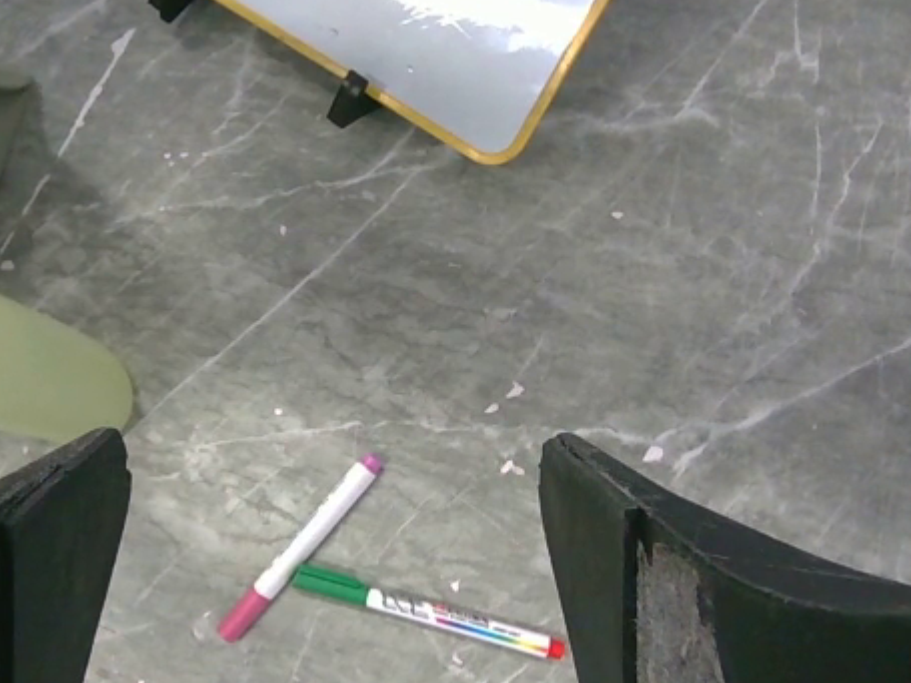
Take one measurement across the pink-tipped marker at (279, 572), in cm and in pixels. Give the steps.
Real size ≈ 12.4 cm
Opposite edges: (224, 639), (377, 456)
Size in pixels = √((377 − 224)² + (639 − 456)²) = 239 px
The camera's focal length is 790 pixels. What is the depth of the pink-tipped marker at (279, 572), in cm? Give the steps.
Depth = focal length × real size / size in pixels = 790 × 12.4 / 239 = 41.0 cm
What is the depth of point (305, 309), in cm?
45.4
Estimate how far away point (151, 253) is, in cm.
47.8
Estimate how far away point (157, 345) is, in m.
0.463
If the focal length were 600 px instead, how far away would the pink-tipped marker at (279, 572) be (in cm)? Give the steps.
Depth = focal length × real size / size in pixels = 600 × 12.4 / 239 = 31.1 cm
